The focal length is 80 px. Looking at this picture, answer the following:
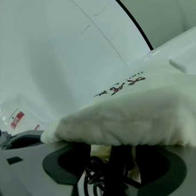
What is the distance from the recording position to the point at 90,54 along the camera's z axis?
0.289m

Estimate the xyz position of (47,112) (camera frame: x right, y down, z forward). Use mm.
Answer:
(-455, 133, 716)

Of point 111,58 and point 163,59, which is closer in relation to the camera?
point 163,59

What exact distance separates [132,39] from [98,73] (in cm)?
17.7

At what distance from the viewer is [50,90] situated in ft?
1.622

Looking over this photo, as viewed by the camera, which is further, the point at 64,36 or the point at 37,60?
the point at 37,60

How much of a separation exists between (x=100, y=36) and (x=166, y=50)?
212mm

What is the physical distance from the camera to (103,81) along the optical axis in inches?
13.71

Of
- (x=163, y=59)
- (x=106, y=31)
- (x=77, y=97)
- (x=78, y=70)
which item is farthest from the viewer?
(x=77, y=97)

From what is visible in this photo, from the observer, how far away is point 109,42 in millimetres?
243

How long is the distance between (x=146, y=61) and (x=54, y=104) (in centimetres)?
60.4

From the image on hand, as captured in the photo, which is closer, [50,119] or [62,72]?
[62,72]

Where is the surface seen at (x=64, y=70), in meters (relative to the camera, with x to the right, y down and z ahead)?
(-0.154, -0.122, 0.371)

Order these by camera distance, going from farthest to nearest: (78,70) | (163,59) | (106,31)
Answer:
(78,70) → (106,31) → (163,59)

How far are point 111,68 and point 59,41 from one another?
231mm

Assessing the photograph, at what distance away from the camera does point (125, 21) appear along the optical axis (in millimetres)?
185

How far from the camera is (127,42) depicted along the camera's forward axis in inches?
8.84

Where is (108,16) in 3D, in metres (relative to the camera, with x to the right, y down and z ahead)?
(0.022, -0.241, 0.191)

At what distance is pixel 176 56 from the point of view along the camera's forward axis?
6.37 inches

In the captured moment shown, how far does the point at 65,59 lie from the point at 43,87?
10.90 inches

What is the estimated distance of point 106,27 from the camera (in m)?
0.214

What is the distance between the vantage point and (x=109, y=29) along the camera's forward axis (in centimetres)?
21.5

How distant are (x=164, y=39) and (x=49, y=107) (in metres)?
0.845
